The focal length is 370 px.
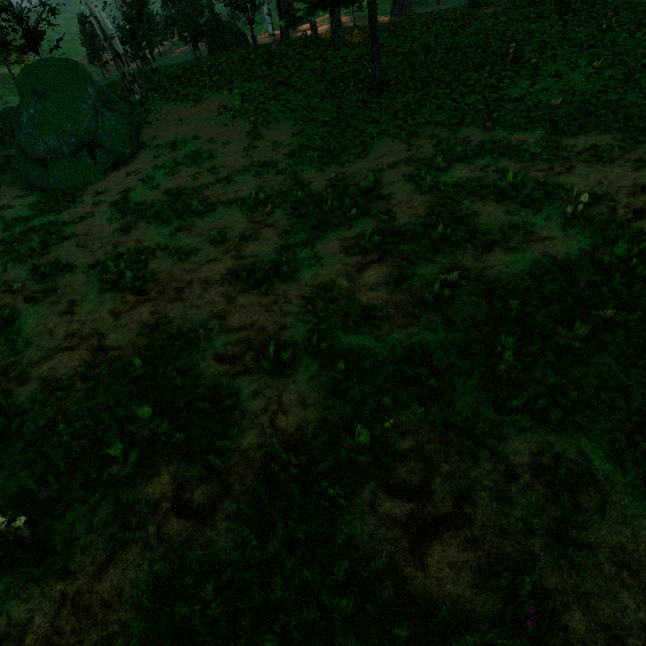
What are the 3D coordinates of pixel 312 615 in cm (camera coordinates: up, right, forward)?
(-322, -12, 412)

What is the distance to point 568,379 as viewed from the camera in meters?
5.87

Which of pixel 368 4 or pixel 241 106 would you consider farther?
pixel 241 106

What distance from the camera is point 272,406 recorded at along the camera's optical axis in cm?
645

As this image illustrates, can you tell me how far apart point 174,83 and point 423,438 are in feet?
85.7

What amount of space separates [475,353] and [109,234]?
12.6 meters

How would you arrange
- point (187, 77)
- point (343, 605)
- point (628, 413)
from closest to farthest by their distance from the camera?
point (343, 605) → point (628, 413) → point (187, 77)

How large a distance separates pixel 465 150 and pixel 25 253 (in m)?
15.8

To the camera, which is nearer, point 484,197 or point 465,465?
point 465,465

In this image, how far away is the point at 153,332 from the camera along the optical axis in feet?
28.5

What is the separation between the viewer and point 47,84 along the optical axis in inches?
727

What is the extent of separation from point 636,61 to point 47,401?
24.4 metres

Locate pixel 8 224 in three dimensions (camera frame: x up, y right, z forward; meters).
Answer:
(3.90, -12.43, 14.29)

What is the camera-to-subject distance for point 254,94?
19.9m

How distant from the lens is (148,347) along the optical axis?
8.17m

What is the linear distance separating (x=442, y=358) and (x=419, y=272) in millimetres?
2648

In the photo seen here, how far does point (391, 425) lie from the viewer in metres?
5.81

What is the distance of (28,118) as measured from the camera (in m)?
18.2

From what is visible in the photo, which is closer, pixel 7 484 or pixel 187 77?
pixel 7 484

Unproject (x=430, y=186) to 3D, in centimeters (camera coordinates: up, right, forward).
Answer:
(420, 331, 1123)

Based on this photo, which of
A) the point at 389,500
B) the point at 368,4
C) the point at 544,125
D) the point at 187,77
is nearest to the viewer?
the point at 389,500

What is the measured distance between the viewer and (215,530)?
5.05m

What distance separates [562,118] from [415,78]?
768cm
